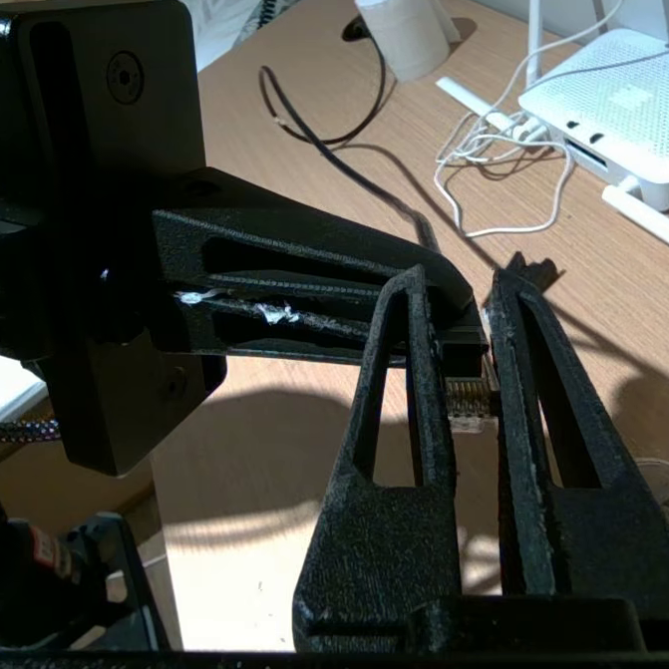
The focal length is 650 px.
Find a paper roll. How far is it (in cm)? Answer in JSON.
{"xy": [400, 21], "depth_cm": 69.1}
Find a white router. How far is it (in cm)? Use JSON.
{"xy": [633, 117], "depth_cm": 50.0}
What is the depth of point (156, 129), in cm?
16.5
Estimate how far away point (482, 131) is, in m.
0.612
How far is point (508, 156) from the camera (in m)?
0.576
